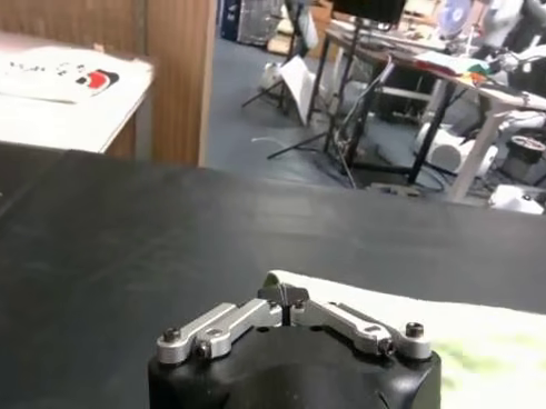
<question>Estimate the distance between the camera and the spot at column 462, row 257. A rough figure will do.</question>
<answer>0.4 m.</answer>
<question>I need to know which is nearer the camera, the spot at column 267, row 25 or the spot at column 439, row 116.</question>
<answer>The spot at column 439, row 116.</answer>
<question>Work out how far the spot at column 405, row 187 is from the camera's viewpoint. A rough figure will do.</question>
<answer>2.4 m.</answer>
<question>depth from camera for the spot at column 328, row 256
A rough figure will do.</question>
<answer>0.4 m.</answer>
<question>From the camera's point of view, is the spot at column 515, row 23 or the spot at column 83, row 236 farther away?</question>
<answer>The spot at column 515, row 23.</answer>
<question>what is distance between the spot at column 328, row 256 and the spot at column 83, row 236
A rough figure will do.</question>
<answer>0.2 m.</answer>
